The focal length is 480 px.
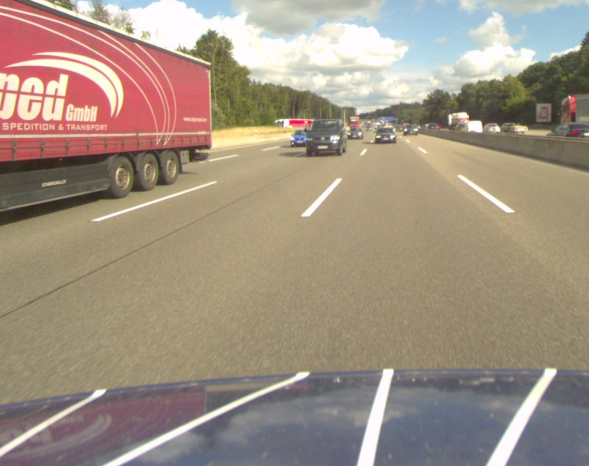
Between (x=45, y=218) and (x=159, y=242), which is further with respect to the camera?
(x=45, y=218)

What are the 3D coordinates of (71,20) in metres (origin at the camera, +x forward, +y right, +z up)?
(9.94, -4.33, 4.28)

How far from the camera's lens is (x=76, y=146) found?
10.4 m

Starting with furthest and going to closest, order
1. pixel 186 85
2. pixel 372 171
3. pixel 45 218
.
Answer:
1. pixel 372 171
2. pixel 186 85
3. pixel 45 218

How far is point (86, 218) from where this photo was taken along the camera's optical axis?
10771 mm

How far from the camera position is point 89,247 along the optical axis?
8.00 metres

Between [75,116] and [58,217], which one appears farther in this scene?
[58,217]

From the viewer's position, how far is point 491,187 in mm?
11415

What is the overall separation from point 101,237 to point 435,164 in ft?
42.5

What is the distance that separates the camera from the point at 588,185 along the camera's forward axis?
35.5ft

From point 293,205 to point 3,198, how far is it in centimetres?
493

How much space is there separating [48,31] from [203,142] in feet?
24.7

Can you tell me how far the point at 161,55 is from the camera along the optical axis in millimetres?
13596

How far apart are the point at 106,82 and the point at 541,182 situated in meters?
10.9

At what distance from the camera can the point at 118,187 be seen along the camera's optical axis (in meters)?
12.3

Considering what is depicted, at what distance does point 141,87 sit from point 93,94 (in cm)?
199

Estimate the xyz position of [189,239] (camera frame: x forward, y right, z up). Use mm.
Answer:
(8092, -1522, -19)

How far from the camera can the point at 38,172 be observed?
34.4ft

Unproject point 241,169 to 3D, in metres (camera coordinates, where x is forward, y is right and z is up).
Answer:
(20.37, -2.00, 2.72)

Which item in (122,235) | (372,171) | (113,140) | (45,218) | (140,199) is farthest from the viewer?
(372,171)

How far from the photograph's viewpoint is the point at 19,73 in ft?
29.1

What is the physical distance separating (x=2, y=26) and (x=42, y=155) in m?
2.28

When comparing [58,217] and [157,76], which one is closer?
[58,217]
